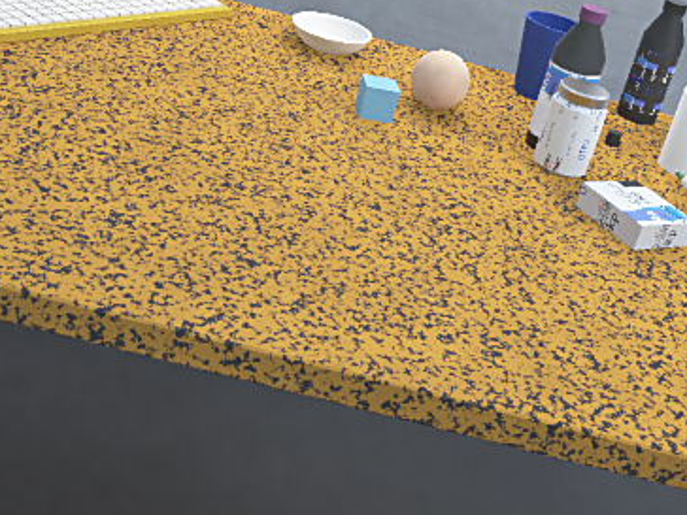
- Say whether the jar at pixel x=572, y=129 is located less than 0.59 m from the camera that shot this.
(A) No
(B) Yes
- (A) No
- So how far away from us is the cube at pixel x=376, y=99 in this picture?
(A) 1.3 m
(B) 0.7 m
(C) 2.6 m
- (A) 1.3 m
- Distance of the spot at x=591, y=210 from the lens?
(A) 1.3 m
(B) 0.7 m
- (A) 1.3 m
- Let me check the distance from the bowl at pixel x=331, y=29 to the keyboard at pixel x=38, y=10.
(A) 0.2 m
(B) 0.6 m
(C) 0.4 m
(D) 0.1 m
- (C) 0.4 m
